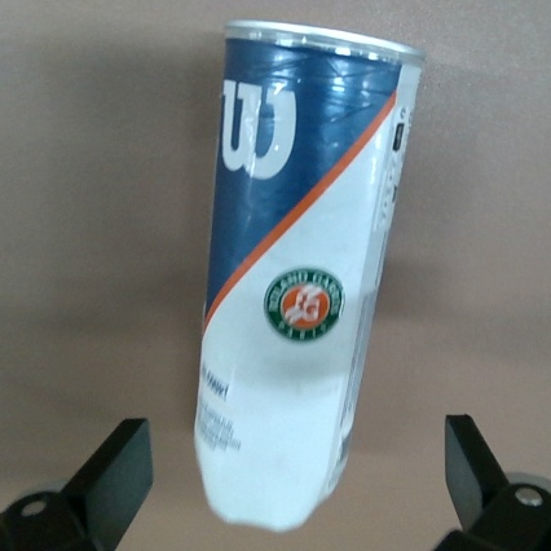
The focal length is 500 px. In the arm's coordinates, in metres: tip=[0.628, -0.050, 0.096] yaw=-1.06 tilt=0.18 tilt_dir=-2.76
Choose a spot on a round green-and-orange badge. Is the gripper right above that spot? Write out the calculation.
Round green-and-orange badge: pixel (304, 304)
Spot straight below the gripper: (304, 373)
Gap right in the picture ≈ 0.001 m
Gap up in the picture ≈ 0.029 m
Picture right, in the arm's axes = (cos(yaw), sin(yaw)) = (cos(-1.06), sin(-1.06)) = (0.489, -0.872)
Picture up, in the arm's axes = (-sin(yaw), cos(yaw)) = (0.872, 0.489)
Move = gap right * picture right + gap up * picture up = 0.001 * (0.489, -0.872) + 0.029 * (0.872, 0.489) = (0.026, 0.013) m
Goal = tip + move = (0.628, -0.050) + (0.026, 0.013) = (0.654, -0.037) m
Distance to move = sqrt(0.026^2 + 0.013^2) = 0.029 m
Lined up (within 0.02 m)? 0.029 >= 0.02, so no
